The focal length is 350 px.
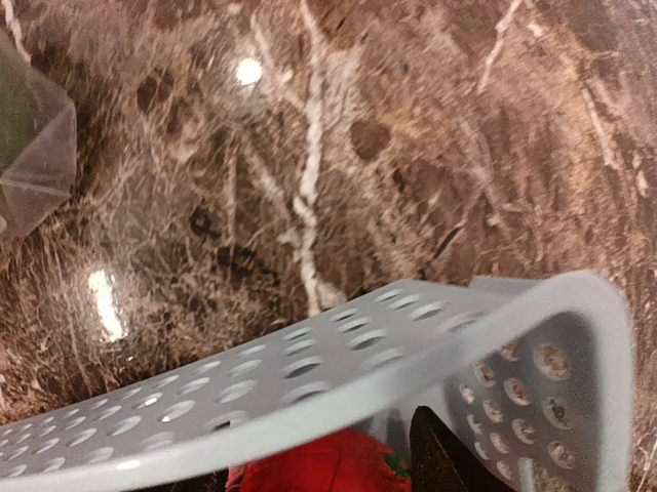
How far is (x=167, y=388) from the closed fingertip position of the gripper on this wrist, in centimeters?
4.5

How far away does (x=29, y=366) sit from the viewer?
0.112 meters

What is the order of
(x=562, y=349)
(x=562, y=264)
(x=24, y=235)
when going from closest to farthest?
(x=562, y=349), (x=24, y=235), (x=562, y=264)

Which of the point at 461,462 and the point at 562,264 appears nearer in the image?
the point at 461,462

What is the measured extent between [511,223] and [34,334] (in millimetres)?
209

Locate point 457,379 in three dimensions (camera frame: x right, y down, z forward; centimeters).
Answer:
(5.0, 4.8, 11.3)

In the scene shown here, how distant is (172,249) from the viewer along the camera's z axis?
11.9 centimetres

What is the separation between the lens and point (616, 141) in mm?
140

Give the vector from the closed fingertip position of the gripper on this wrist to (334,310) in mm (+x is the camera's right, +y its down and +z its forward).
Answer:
(5, -31, 22)

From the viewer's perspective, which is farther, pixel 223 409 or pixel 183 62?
pixel 183 62

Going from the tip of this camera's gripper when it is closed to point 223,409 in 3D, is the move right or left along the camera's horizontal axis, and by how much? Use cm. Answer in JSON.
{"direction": "left", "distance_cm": 1.7}

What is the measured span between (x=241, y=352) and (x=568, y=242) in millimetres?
150

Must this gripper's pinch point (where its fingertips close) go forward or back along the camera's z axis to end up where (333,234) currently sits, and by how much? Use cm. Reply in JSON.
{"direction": "forward", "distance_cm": 3.1}

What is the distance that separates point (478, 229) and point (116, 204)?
14.1 centimetres

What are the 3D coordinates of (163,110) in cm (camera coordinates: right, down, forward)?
(-5.8, -5.1, 11.7)

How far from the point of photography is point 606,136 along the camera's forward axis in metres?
0.139

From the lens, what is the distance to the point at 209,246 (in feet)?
0.395

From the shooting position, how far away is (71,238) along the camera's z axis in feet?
0.374

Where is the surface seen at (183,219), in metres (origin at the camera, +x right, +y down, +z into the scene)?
(-0.048, -0.010, 0.119)

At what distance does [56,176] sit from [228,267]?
7.4 cm

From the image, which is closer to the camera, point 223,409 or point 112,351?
point 223,409

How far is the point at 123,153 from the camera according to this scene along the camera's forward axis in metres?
0.115

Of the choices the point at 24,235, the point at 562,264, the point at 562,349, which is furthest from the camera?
the point at 562,264

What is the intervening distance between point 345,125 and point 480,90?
64 mm

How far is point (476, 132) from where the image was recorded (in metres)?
0.130

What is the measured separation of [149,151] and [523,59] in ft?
0.557

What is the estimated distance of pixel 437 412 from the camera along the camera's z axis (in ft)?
0.423
